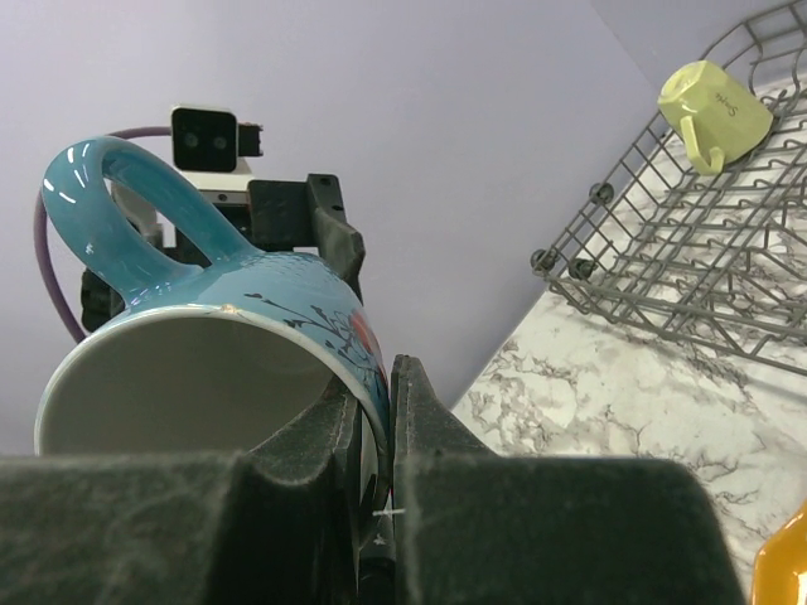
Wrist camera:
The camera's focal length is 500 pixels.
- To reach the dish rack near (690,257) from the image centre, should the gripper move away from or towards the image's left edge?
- Away from
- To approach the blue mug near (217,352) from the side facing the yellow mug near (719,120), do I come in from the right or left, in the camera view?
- Right
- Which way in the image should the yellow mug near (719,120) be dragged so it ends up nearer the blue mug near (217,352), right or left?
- Left
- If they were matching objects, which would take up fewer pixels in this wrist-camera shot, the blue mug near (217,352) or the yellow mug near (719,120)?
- The yellow mug
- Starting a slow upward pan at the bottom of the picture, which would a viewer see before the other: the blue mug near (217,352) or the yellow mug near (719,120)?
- The blue mug
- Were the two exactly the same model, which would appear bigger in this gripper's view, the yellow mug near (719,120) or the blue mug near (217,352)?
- The blue mug
